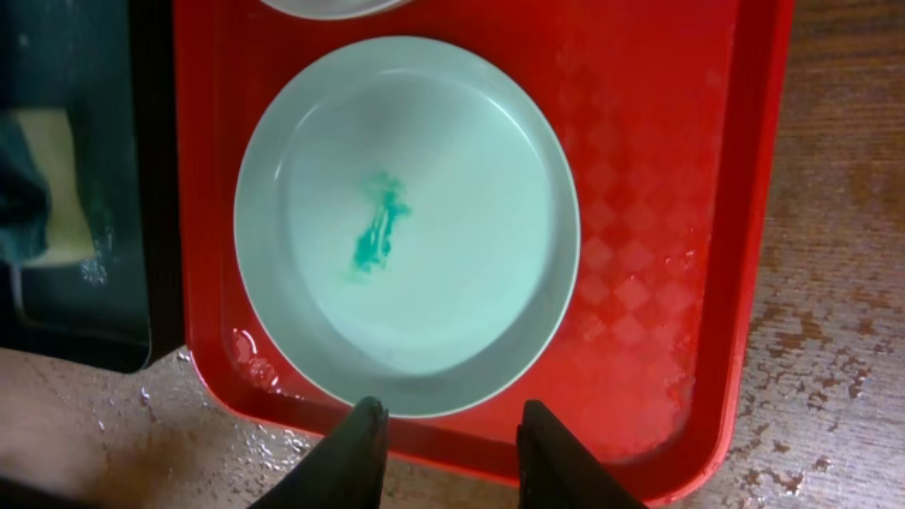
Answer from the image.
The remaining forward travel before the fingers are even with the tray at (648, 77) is 142mm.
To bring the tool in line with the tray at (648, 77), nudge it right.
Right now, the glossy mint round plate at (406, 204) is 160mm from the gripper tips.
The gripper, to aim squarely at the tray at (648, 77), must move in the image up.
